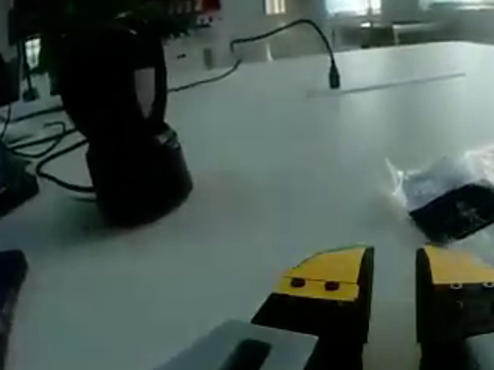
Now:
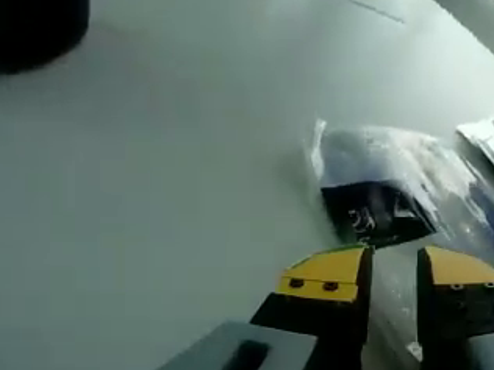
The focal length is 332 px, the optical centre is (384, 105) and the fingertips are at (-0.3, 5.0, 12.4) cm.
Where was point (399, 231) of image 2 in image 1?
[486, 217]
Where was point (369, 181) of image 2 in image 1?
[450, 192]
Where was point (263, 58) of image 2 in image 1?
[340, 152]
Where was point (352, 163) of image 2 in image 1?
[433, 185]
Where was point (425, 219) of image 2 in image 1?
out of view
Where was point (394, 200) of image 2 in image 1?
[476, 196]
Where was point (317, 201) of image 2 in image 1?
[407, 223]
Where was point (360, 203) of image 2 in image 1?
[447, 211]
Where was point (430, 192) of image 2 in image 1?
out of view
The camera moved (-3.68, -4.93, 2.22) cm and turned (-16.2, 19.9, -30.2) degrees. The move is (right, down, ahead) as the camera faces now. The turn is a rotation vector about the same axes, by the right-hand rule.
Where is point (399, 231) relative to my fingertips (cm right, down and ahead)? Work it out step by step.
Same point in image 1: (486, 217)
Lens distortion: significant, but it mostly cancels in the depth
Without the rotation = (486, 217) rotated by (16.2, -19.9, 30.2) degrees = (329, 125)
Parallax in y = 125 - 231 = -106 px
Pixels from centre = 125 - 105 = 20 px
Depth = (focal length * move down - pixels from centre * move ahead) / parallax = (332 * (-4.93) - 20 * 2.22) / (-106) = (-1636.76 - 44.4) / (-106) = -1681.16 / (-106) = 15.9 cm
Right of the camera: about 0.8 cm
Down from the camera: about 6.4 cm
Offset = (right, down, depth) - fingertips = (0.8, 6.4, 15.9) - (-0.3, 5.0, 12.4) = (1.1, 1.4, 3.5) cm
Between the fingers? no
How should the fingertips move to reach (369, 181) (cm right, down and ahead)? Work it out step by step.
Same point in image 1: (450, 192)
Lens distortion: small
Without the rotation = (450, 192) rotated by (16.2, -19.9, 30.2) degrees = (310, 91)
Parallax in y = 91 - 181 = -90 px
Pixels from centre = 91 - 105 = -14 px
Depth = (focal length * move down - pixels from centre * move ahead) / parallax = (332 * (-4.93) - (-14) * 2.22) / (-90) = (-1636.76 - (-31.08)) / (-90) = -1605.68 / (-90) = 17.8 cm
Right of the camera = (x - centre x) * depth / focal length = (369 - 384) * 17.8 / 332 = -0.8 cm
Down from the camera = (y - centre y) * depth / focal length = (181 - 105) * 17.8 / 332 = 4.1 cm
Offset = (right, down, depth) - fingertips = (-0.8, 4.1, 17.8) - (-0.3, 5.0, 12.4) = (-0.5, -0.9, 5.4) cm
Between the fingers? no
